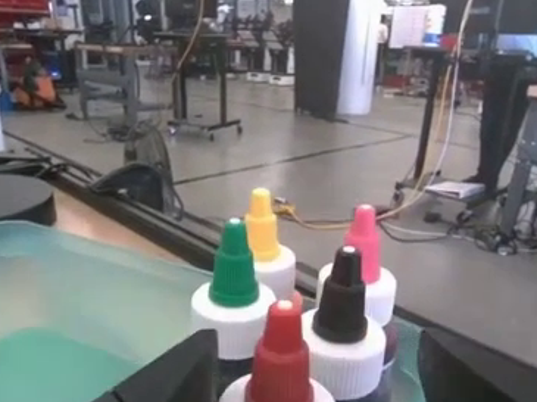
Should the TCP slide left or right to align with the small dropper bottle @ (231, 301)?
Left.
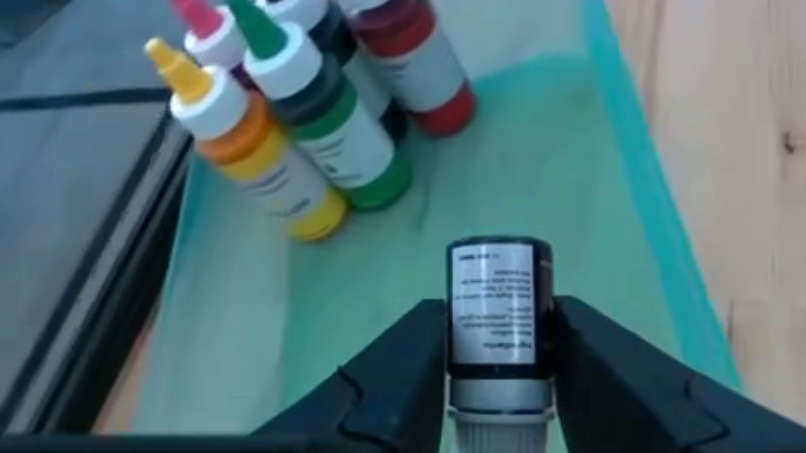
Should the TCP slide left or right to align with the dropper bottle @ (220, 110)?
Left.
